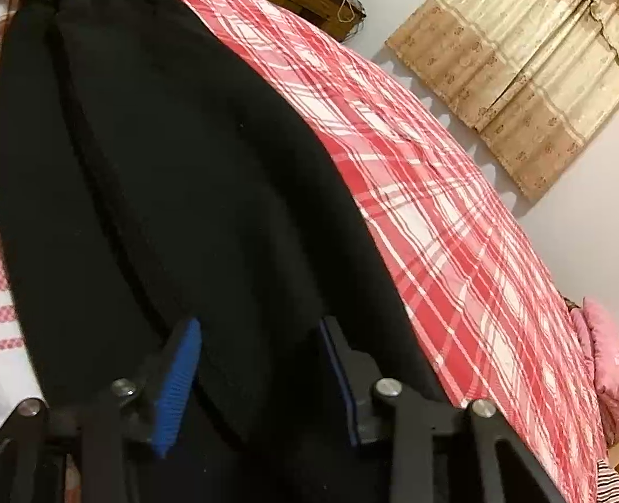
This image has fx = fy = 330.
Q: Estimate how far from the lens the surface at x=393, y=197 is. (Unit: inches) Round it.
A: Roughly 12 inches.
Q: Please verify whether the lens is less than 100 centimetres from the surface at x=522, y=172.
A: no
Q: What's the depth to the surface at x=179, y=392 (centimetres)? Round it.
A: It's about 8 centimetres away.
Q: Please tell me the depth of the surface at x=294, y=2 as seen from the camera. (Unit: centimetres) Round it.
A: Close to 173 centimetres.
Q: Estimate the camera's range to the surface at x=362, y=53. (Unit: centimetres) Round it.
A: Around 229 centimetres.
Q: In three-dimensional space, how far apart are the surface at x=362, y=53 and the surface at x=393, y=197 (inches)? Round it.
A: They're about 99 inches apart.
